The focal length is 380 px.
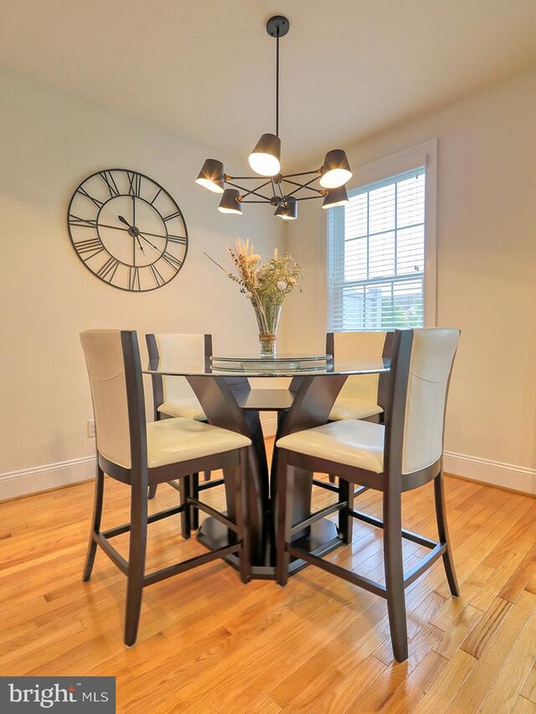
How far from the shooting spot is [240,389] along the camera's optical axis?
1.95 m

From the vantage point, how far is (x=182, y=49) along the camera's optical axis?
7.11 ft

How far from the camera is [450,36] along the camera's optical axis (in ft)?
6.81

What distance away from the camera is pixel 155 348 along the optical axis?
2.50m

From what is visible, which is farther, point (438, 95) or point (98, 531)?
point (438, 95)

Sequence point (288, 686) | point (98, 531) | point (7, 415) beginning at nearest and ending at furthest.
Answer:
point (288, 686)
point (98, 531)
point (7, 415)

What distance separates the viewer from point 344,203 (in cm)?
221

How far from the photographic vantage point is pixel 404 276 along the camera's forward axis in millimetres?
3021

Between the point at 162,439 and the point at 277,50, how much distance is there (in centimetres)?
221

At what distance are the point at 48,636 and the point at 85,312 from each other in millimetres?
1963

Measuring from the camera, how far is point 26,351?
2.46 m

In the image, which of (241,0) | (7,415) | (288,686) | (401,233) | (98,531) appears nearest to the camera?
(288,686)

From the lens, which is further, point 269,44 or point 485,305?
point 485,305

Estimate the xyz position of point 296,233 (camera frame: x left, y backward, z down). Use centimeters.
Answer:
(-29, -383, -125)

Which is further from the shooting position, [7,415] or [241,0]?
[7,415]

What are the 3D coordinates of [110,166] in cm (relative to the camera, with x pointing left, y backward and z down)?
(113, -275, -137)

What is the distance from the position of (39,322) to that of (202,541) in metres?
1.76

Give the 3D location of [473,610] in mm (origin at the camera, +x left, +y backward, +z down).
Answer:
(-752, -1393, 928)

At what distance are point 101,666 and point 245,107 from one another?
10.4 ft

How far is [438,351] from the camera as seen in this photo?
1.26 metres

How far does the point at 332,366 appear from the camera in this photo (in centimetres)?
173

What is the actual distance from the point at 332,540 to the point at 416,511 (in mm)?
662

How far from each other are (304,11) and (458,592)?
2740 millimetres
